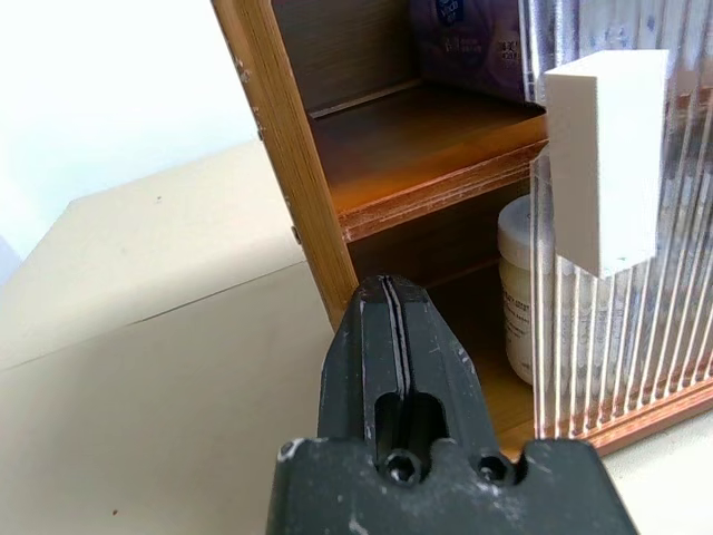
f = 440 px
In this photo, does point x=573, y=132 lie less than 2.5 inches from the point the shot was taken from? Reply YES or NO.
NO

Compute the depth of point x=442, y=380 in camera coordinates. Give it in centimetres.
6.9 centimetres

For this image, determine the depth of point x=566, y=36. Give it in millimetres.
106 millimetres

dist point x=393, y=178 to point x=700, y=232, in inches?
3.7 inches

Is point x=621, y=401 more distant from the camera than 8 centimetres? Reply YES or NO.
YES

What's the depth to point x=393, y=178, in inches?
4.9 inches

